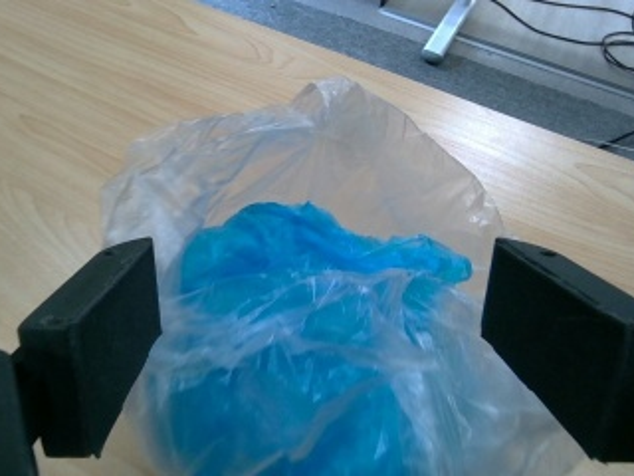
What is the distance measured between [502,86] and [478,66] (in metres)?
0.107

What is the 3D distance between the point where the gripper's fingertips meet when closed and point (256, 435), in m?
0.058

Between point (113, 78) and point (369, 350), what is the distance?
335 mm

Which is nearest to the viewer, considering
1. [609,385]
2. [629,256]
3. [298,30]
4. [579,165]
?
[609,385]

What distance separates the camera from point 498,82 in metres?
1.404

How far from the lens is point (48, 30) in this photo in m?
0.382

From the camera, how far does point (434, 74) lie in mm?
1393

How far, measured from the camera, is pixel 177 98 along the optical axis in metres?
0.351

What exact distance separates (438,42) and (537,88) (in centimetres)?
34.1

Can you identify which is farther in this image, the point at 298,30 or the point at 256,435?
the point at 298,30

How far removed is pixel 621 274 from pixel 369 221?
17.4 cm

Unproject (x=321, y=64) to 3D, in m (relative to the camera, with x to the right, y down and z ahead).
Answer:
(0.004, -0.158, 0.393)

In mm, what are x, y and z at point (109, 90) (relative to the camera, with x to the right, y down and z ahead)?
(-175, -125, 348)

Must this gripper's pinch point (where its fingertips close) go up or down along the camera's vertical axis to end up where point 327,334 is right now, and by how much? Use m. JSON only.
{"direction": "down", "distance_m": 0.023}

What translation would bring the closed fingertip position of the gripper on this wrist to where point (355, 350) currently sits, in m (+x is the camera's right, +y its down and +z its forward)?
(0.013, 0.028, 0.031)

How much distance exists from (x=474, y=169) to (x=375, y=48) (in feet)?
4.050

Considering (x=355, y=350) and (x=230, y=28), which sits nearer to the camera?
(x=355, y=350)

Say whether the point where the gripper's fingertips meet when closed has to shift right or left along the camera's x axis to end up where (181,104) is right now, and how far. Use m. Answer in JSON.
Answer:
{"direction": "left", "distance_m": 0.112}

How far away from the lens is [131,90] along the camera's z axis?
13.80 inches

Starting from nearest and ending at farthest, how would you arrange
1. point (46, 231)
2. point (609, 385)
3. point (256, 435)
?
1. point (609, 385)
2. point (256, 435)
3. point (46, 231)

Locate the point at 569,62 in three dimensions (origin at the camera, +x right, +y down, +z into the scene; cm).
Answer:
(83.5, -58.3, 149.4)

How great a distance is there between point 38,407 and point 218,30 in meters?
0.414

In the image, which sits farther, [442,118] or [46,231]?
[442,118]

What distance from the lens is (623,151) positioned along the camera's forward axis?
4.227ft

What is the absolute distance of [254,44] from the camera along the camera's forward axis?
400mm

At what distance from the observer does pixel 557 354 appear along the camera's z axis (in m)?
0.081

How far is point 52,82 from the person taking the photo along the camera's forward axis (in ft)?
1.138
